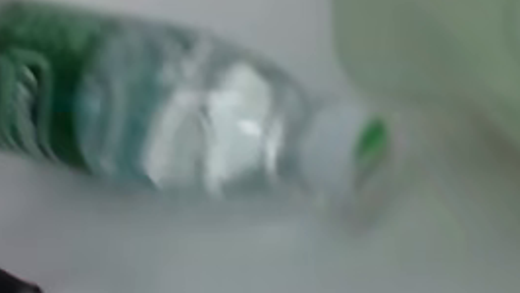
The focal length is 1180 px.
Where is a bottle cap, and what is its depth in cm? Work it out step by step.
Location: (346, 146)
Endpoints: (322, 193), (364, 108)
Size in the image = √((364 - 322)² + (193 - 108)²) = 95 px
True size ≈ 3.1 cm
Distance from the camera = focal length · true size / size in the image = 1180 · 3.1 / 95 = 38.5 cm
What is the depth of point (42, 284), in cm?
42.1
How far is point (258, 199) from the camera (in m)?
0.426
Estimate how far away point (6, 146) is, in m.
0.425
